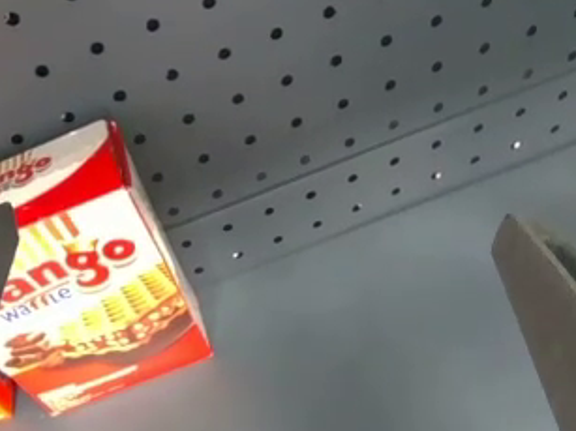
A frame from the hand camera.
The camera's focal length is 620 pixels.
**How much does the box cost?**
I can't tell its price from the photo.

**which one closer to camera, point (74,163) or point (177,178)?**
point (74,163)

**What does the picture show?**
A red and white box of waffle snacks stands on a grey shelf against a perforated back panel, with part of a gripper at the right edge.

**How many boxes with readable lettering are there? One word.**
One

